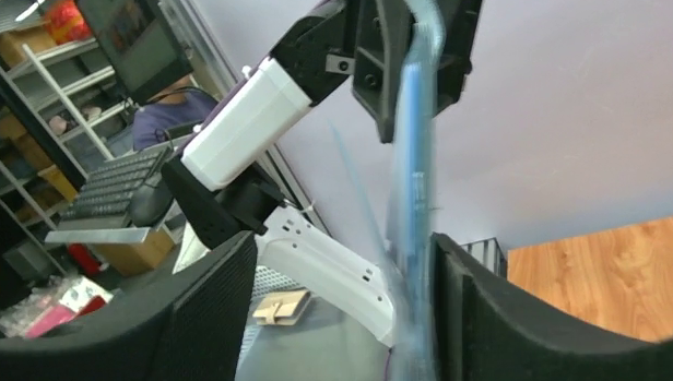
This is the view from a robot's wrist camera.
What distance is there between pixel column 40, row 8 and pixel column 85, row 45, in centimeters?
~53 cm.

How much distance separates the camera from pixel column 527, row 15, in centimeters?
~61 cm.

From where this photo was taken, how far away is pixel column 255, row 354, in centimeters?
~88 cm.

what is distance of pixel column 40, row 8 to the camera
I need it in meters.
~4.22 m.

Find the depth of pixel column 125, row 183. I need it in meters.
~0.76 m.

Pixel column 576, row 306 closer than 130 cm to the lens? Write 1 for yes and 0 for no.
1

